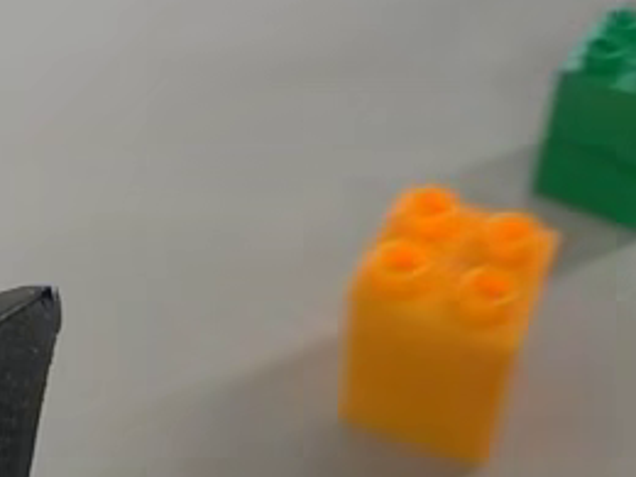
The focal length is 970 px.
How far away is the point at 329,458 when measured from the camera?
0.184 meters

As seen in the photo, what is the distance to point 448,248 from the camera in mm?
174

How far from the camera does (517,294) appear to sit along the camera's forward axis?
163 mm

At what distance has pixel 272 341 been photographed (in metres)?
0.206

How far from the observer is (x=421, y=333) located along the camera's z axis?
166 millimetres

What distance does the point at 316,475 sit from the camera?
0.593 feet

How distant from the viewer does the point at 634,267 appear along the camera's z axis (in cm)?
22.4

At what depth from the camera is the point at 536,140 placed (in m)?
0.259

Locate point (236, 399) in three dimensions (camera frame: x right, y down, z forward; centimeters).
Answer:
(-1.7, 3.3, 19.4)

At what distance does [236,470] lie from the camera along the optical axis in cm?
18.1

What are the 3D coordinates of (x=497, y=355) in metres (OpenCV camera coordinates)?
(0.030, 0.020, 0.162)
